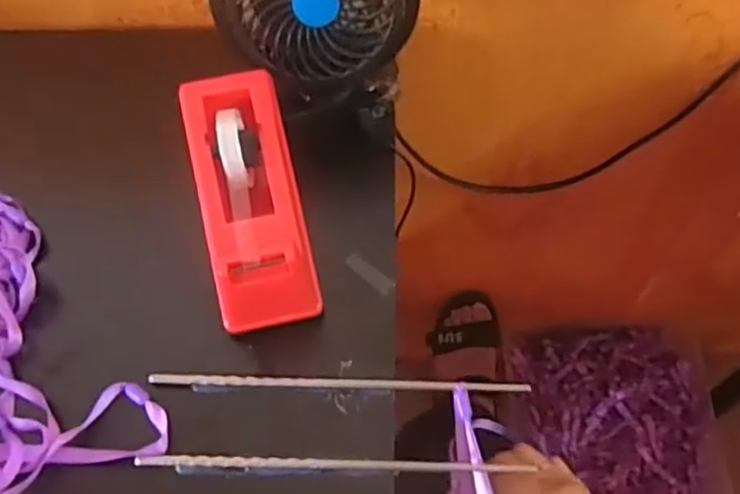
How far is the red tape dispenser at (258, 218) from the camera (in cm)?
41.8
